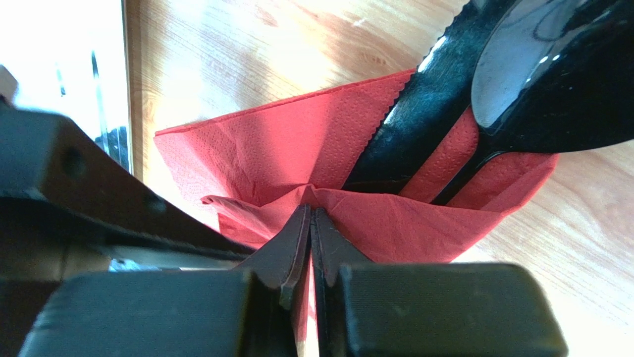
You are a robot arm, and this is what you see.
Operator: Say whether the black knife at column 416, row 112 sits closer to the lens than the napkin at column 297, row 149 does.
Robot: yes
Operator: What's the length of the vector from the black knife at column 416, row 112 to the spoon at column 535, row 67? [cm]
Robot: about 3.2 cm
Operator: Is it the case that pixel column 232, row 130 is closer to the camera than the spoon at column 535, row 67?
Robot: no
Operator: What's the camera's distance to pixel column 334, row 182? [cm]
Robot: about 13.4 cm
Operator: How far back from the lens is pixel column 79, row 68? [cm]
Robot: about 20.8 cm
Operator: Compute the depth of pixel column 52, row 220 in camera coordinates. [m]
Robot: about 0.080 m
